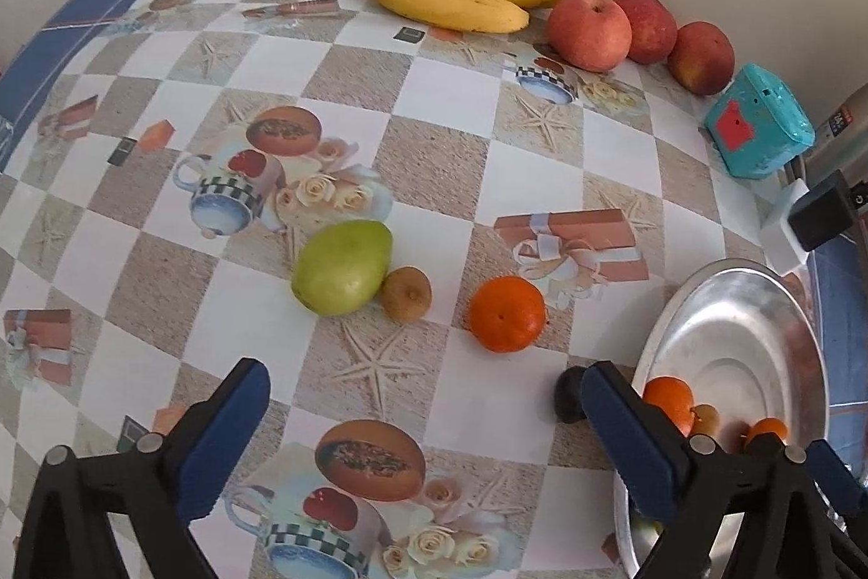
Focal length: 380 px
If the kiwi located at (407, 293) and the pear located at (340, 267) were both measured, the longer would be the pear.
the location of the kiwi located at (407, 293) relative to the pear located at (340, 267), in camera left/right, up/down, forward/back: 1.1 inches right, 0.5 inches down and 0.5 inches forward
